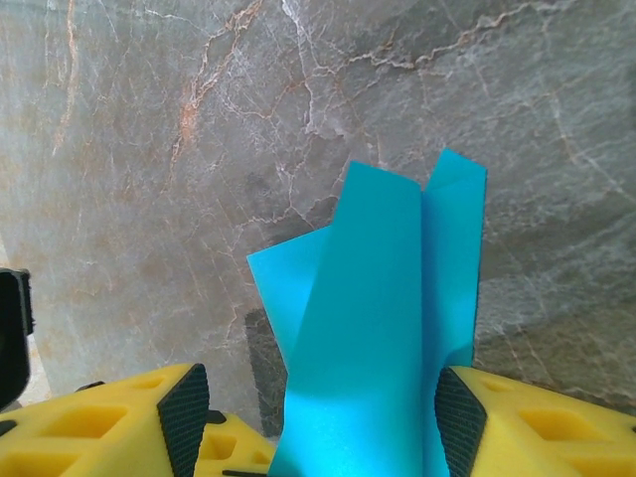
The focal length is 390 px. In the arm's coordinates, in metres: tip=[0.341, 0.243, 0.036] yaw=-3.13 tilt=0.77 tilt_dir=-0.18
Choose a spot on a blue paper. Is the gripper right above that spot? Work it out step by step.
Blue paper: pixel (370, 295)
Going straight down, the gripper lands at: (325, 380)
Gap right in the picture ≈ 0.009 m
Gap up in the picture ≈ 0.024 m
Picture right, in the arm's axes = (cos(yaw), sin(yaw)) = (cos(-3.13), sin(-3.13)) = (-1.000, -0.012)
Picture up, in the arm's axes = (-sin(yaw), cos(yaw)) = (0.012, -1.000)
Move = gap right * picture right + gap up * picture up = 0.009 * (-1.000, -0.012) + 0.024 * (0.012, -1.000) = (-0.009, -0.024) m
New position = tip + move = (0.341, 0.243) + (-0.009, -0.024) = (0.332, 0.219) m
Length of the move = sqrt((-0.009)^2 + (-0.024)^2) = 0.026 m
Lined up (within 0.02 m)? 0.026 >= 0.02, so no
